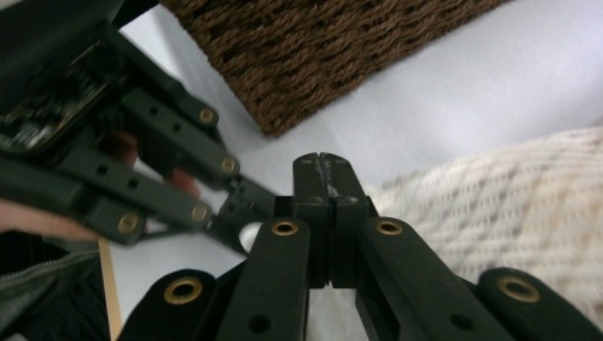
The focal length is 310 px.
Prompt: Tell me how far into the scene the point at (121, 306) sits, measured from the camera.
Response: around 200 millimeters

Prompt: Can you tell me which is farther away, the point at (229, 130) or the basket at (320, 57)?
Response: the point at (229, 130)

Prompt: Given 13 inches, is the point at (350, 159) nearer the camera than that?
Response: yes

